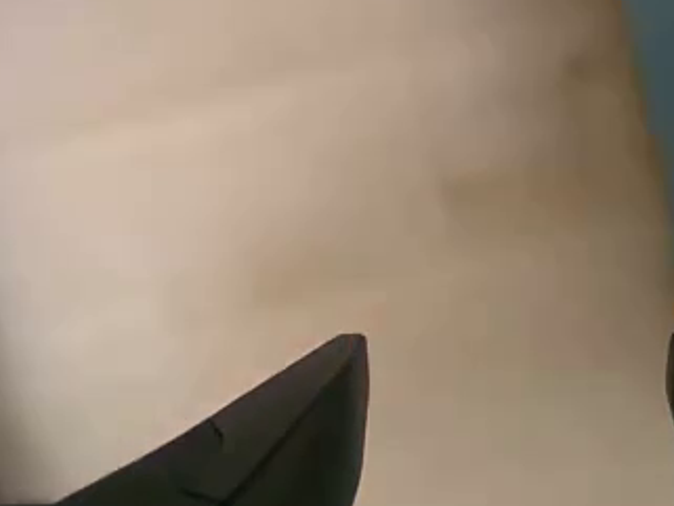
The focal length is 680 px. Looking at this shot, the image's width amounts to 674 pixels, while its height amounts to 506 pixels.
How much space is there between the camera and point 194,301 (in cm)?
15.3

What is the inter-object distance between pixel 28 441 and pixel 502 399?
0.339 ft

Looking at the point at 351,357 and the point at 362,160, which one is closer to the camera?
the point at 351,357

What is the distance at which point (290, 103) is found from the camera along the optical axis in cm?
14.7

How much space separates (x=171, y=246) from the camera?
0.152m

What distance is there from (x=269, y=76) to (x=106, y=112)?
34 mm

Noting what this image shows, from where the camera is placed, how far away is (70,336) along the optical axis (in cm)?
15.6

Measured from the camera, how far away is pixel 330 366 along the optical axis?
0.310 feet

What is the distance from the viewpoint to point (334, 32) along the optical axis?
0.145 m

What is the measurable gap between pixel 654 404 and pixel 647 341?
0.015 m

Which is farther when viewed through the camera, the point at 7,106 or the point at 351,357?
the point at 7,106

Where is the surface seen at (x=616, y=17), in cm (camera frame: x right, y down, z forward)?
(6.0, -5.1, 13.9)

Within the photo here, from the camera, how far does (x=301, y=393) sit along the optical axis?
0.279ft

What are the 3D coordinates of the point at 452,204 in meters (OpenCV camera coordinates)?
(0.025, -0.010, 0.146)

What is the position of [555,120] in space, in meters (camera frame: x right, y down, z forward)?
(0.047, -0.029, 0.142)

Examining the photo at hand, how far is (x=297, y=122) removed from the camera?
14.7 centimetres

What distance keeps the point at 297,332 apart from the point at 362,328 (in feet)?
0.046

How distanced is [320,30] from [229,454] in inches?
3.97

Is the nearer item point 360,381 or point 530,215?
point 360,381

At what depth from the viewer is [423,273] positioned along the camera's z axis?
0.149m

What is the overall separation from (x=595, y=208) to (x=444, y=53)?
4.7 cm
